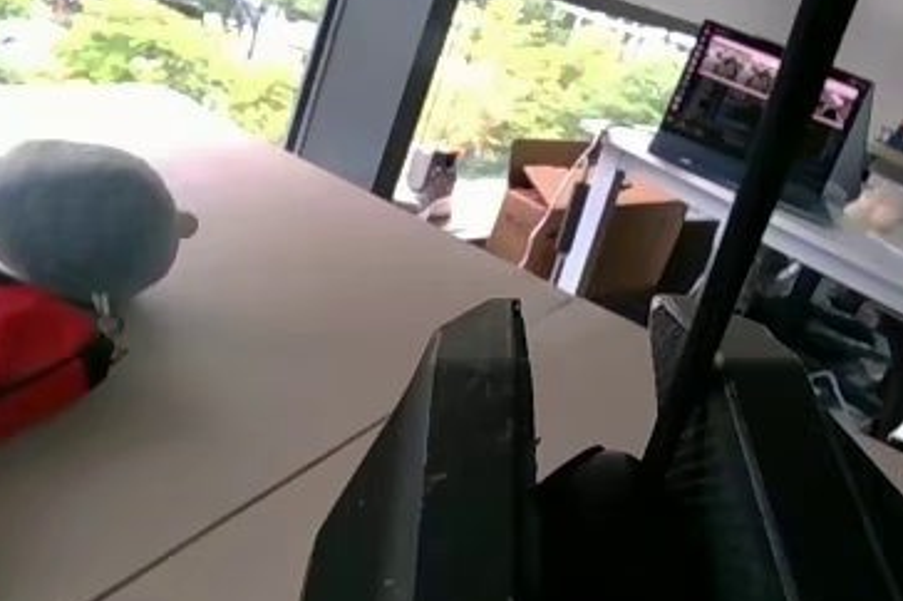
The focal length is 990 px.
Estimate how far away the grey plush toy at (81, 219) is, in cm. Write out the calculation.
Real span ~ 7.8 cm
Edges: (5, 153), (154, 284)
Span in the image = sqrt((154 - 5)**2 + (284 - 153)**2) = 198 px
Distance = focal length * real span / span in the image = 990 * 7.8 / 198 = 39.0 cm
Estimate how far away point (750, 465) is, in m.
0.067
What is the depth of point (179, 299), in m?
0.454
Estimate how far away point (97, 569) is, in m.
0.287
